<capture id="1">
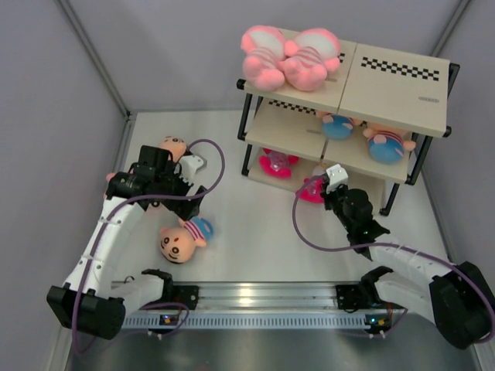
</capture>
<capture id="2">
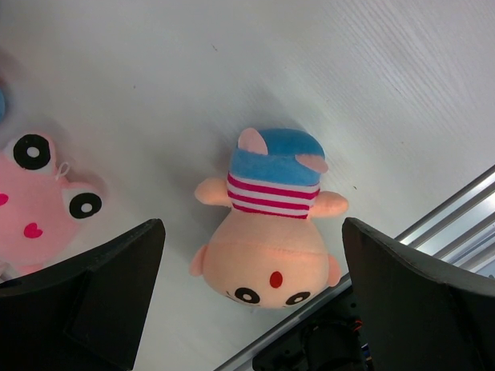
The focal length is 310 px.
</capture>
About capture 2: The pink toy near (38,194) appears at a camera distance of two hundred seventy-two millimetres.
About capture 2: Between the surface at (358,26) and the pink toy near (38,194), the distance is three hundred twenty-two millimetres.
